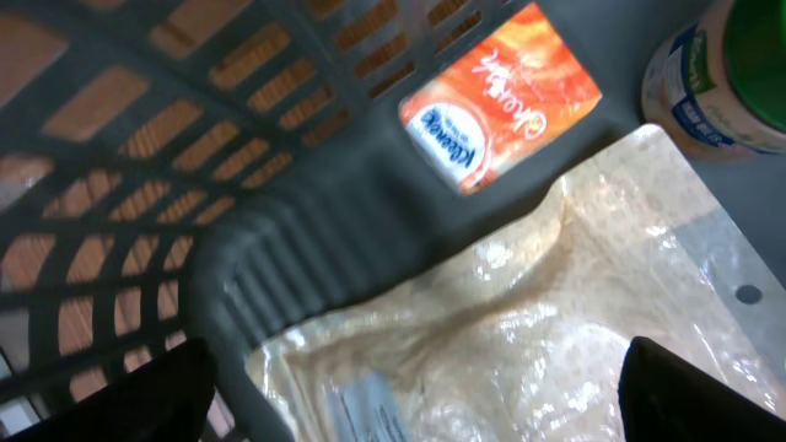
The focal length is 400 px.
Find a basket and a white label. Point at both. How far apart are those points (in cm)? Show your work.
Basket: at (194, 108), depth ≈ 12.3 cm
White label: at (443, 127), depth ≈ 17.5 cm
Difference in the image plane ≈ 8.4 cm
Depth difference = 17.5 − 12.3 = 5.2 cm
Distance = √(difference in the image plane² + depth difference²) = √(8.4² + 5.2²) = 9.9 cm
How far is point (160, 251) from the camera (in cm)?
18.3
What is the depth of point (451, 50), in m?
0.18
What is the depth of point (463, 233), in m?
0.20
